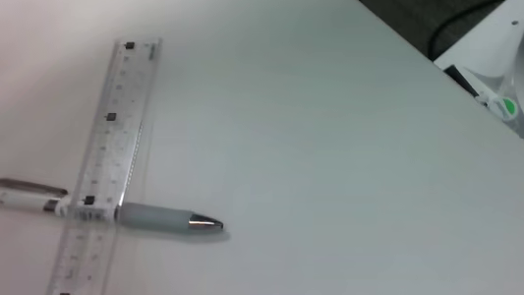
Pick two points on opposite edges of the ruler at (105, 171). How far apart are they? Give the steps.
Real size ≈ 2.7 cm
Endpoints: (82, 166), (129, 178)
Size in pixels = √((129 - 82)² + (178 - 166)²) = 49 px
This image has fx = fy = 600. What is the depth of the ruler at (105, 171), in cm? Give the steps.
Depth = focal length × real size / size in pixels = 600 × 2.7 / 49 = 33.1 cm
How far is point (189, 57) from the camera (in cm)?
35.8
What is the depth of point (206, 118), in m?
0.34
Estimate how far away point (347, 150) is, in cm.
32.0
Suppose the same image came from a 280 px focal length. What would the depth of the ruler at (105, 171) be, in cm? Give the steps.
Depth = focal length × real size / size in pixels = 280 × 2.7 / 49 = 15.4 cm
